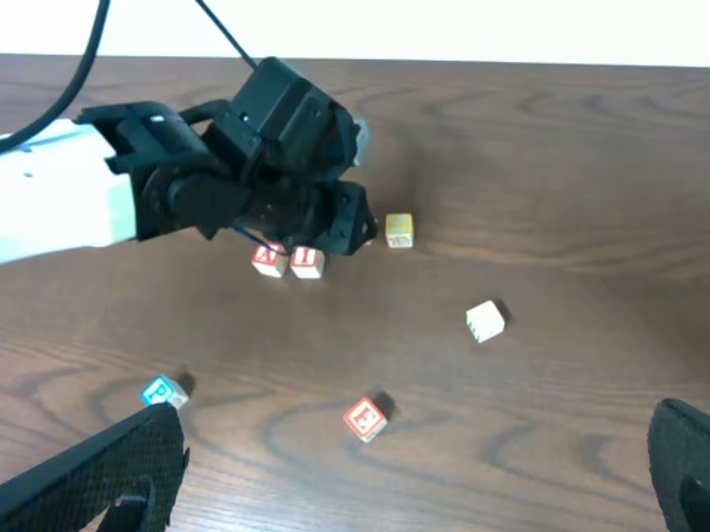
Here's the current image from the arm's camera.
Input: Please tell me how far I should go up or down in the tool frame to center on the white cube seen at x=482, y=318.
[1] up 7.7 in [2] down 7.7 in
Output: [2] down 7.7 in
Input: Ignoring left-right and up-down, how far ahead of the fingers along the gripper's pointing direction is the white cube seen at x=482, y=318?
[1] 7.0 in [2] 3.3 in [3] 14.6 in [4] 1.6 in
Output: [3] 14.6 in
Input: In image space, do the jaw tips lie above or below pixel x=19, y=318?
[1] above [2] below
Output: [2] below
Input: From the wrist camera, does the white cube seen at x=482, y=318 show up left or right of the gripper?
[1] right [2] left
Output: [1] right
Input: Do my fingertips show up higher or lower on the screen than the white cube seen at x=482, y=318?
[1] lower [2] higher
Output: [1] lower
